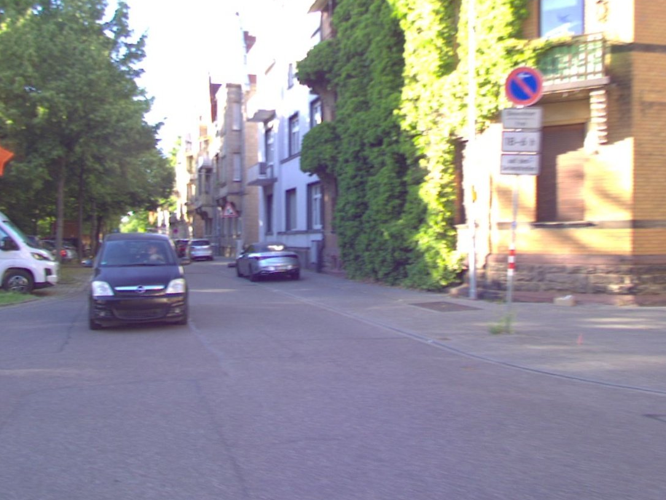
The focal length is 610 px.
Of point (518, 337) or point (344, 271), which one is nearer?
point (518, 337)

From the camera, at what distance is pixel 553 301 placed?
1242 centimetres

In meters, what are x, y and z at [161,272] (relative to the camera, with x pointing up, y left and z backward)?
(-0.35, 2.79, -9.73)

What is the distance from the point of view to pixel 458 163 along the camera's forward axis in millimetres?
15816

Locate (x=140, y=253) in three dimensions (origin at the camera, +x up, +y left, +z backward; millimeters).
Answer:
(-70, 3667, -11415)

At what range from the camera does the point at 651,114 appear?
13.0m

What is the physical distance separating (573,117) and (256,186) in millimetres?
25491

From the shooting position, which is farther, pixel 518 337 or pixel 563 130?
pixel 563 130

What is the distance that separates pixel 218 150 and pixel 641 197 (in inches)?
1438

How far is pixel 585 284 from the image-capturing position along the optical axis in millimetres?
13175

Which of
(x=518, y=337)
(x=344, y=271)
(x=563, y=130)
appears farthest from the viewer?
(x=344, y=271)

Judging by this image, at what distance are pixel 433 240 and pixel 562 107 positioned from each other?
4.36 metres

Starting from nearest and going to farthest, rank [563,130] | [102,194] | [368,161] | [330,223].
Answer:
[563,130] < [368,161] < [330,223] < [102,194]

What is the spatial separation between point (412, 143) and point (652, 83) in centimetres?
586

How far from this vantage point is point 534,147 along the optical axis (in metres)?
9.65

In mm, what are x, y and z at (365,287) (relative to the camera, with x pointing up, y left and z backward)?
(-966, -829, -16317)

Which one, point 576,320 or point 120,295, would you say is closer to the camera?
point 120,295

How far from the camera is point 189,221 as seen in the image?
2864 inches

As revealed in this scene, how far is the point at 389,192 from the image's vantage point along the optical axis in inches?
725

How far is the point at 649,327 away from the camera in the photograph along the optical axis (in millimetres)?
9626

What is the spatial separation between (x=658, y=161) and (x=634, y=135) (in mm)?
768

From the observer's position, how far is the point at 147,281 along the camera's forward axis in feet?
31.8

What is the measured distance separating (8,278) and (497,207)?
12.5 m
